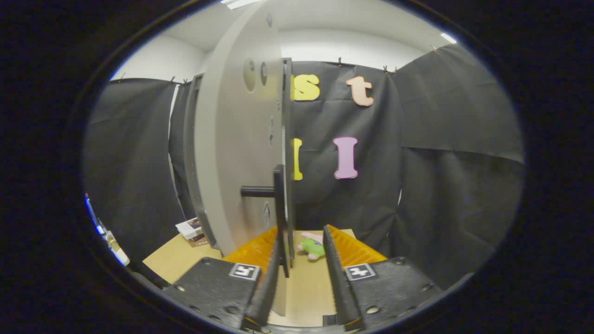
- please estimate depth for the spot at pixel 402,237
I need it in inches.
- 34.3in
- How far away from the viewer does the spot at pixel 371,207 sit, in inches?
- 40.8in
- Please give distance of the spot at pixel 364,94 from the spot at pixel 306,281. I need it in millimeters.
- 1262mm
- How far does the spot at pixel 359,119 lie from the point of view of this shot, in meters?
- 0.899m
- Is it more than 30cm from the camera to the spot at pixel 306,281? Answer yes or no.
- yes
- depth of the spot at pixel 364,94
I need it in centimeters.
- 85.0cm
